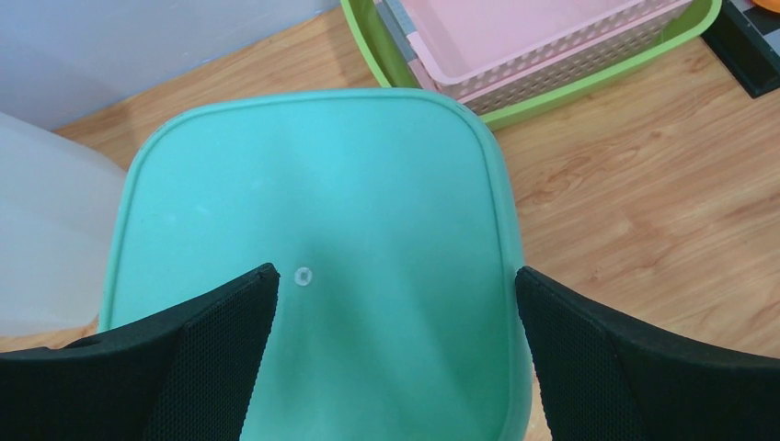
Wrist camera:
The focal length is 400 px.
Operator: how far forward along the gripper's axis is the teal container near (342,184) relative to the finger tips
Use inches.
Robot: 1.5 in
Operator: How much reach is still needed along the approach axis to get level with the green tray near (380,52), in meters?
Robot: 0.335 m
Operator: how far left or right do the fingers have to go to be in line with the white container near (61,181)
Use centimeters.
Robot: left 31.5 cm
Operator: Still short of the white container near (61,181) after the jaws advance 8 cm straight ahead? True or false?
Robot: true
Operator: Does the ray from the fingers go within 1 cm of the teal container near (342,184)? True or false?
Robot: false
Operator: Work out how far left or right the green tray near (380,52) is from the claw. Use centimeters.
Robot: left 2.4 cm
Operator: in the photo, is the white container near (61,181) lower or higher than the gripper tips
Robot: higher
